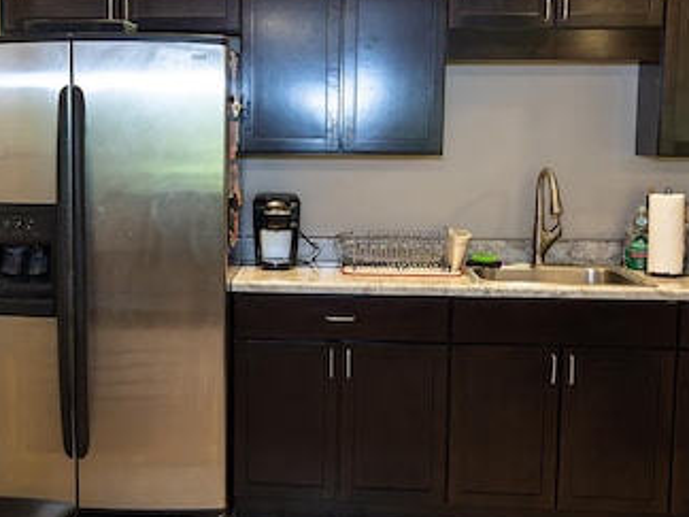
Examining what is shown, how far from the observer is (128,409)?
334 centimetres

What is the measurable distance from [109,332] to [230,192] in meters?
0.65

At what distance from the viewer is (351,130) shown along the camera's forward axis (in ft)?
12.0

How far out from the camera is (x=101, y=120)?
3.19 metres

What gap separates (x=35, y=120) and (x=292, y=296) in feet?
3.59

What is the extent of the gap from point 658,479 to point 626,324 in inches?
22.9

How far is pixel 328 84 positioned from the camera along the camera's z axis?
3638mm

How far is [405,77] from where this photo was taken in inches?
143

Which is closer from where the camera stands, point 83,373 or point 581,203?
point 83,373

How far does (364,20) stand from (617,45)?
95cm

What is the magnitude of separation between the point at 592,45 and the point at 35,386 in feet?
7.86

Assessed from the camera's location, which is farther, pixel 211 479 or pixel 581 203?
pixel 581 203

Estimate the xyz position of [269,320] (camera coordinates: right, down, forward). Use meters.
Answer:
(-0.28, 0.22, 3.48)

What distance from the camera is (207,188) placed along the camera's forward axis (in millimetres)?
3225

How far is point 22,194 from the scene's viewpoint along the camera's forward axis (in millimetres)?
3237

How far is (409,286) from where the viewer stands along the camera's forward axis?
346 cm

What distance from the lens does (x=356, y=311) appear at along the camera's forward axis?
11.4 ft

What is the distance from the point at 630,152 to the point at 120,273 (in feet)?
6.96

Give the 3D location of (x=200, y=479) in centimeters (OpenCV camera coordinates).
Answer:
(-51, 79, 339)

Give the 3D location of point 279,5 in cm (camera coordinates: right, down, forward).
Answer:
(-25, -96, 361)
